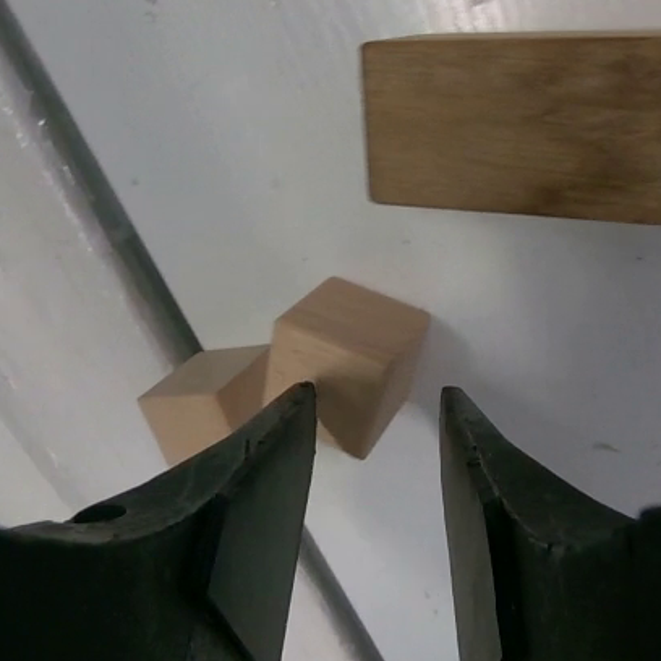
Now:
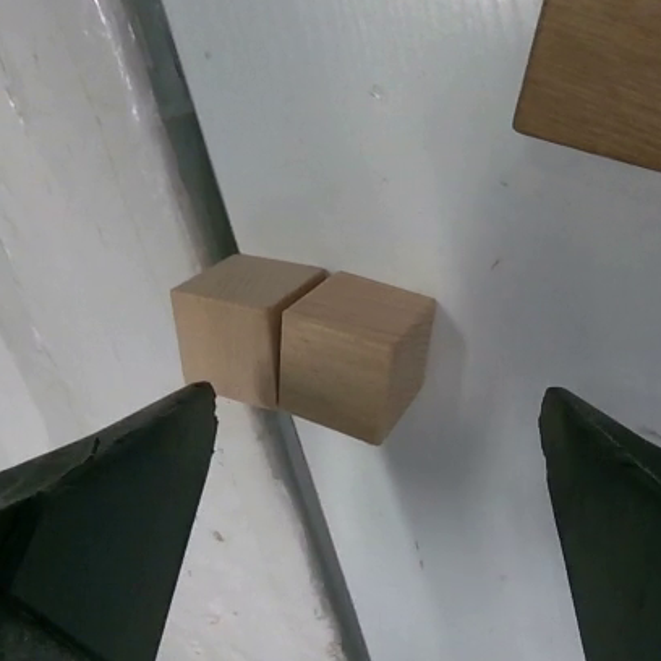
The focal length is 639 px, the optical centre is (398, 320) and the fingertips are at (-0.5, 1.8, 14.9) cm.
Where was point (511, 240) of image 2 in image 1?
[427, 291]
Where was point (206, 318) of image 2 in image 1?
[173, 415]
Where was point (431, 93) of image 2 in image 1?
[323, 176]
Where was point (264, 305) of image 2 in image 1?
[216, 389]
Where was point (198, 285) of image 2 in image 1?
[164, 387]
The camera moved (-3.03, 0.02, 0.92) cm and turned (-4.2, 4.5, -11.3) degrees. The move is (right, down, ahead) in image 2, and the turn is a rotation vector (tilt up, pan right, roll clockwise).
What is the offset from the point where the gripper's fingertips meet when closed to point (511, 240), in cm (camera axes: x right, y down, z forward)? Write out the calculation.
In image 1: (427, 291)
Lens distortion: small
Without the rotation = (427, 291) rotated by (4.2, -4.5, 11.3) degrees = (387, 245)
Parallax in x = 387 − 511 = -124 px
Pixels from centre = 387 − 398 = -11 px
Depth = (focal length × move right − pixels from centre × move ahead) / parallax = (639 × (-3.03) − (-11) × 0.92) / (-124) = (-1936.17 − (-10.12)) / (-124) = -1926.05 / (-124) = 15.5 cm
Right of the camera = (x − centre x) × depth / focal length = (511 − 398) × 15.5 / 639 = 2.7 cm
Down from the camera = (y − centre y) × depth / focal length = (240 − 320) × 15.5 / 639 = -1.9 cm
From the fingertips = (right, down, depth) − fingertips = (2.7, -1.9, 15.5) − (-0.5, 1.8, 14.9) = (3.2, -3.7, 0.6) cm
Between the fingers? no
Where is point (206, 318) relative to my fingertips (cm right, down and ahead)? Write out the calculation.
In image 1: (173, 415)
Lens distortion: small
Without the rotation = (173, 415) rotated by (4.2, -4.5, 11.3) degrees = (106, 318)
Parallax in x = 106 − 206 = -100 px
Pixels from centre = 106 − 398 = -292 px
Depth = (focal length × move right − pixels from centre × move ahead) / parallax = (639 × (-3.03) − (-292) × 0.92) / (-100) = (-1936.17 − (-268.64)) / (-100) = -1667.53 / (-100) = 16.7 cm
Right of the camera = (x − centre x) × depth / focal length = (206 − 398) × 16.7 / 639 = -5.0 cm
Down from the camera = (y − centre y) × depth / focal length = (318 − 320) × 16.7 / 639 = -0.1 cm
From the fingertips = (right, down, depth) − fingertips = (-5.0, -0.1, 16.7) − (-0.5, 1.8, 14.9) = (-4.5, -1.9, 1.8) cm
Between the fingers? no
